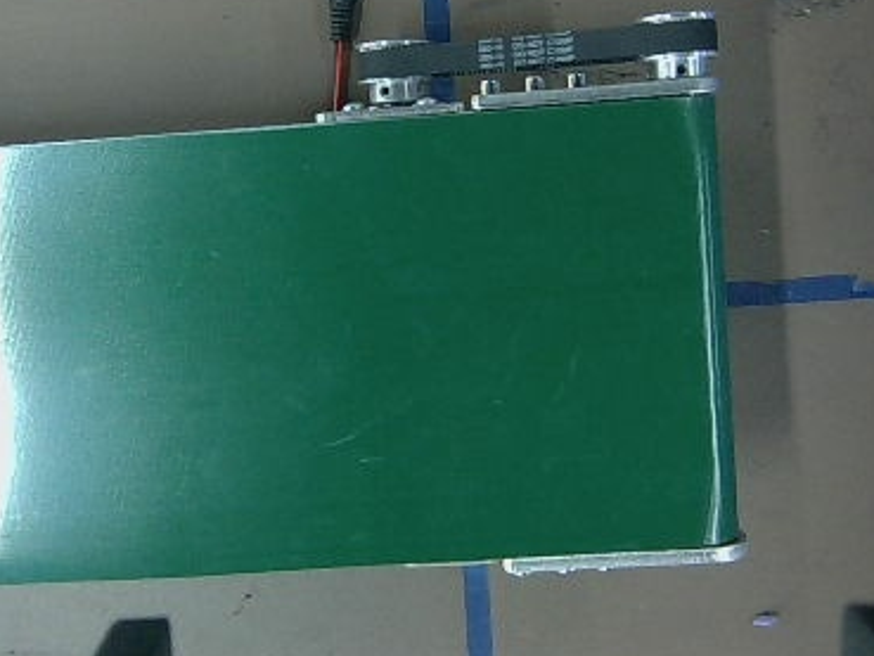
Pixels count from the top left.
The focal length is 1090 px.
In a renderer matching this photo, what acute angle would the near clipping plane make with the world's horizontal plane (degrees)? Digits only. 9
